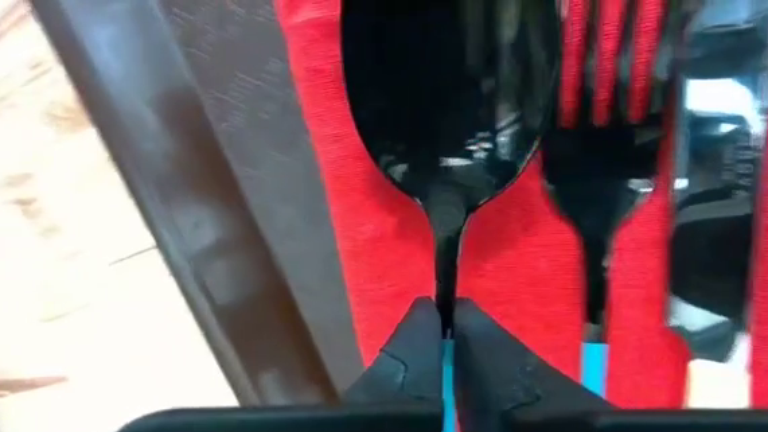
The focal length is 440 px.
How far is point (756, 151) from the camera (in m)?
0.09
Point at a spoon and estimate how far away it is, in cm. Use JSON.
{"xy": [452, 59], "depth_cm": 8.3}
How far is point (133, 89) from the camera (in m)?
0.13
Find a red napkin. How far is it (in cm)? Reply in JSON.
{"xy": [521, 273], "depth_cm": 11.0}
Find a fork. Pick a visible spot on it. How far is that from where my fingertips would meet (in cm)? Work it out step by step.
Where the fingertips would meet: at (452, 321), depth ≈ 11.0 cm
Fork: at (599, 156), depth ≈ 9.7 cm
Ahead = object depth - fingertip depth = 9.7 - 11.0 = -1.3 cm
Right of the fingertips ≈ 3.2 cm
Down from the fingertips ≈ -3.9 cm
Distance = √(ahead² + right² + down²) = √((-1.3)² + 3.2² + (-3.9)²) = 5.2 cm
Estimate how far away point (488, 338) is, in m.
0.08
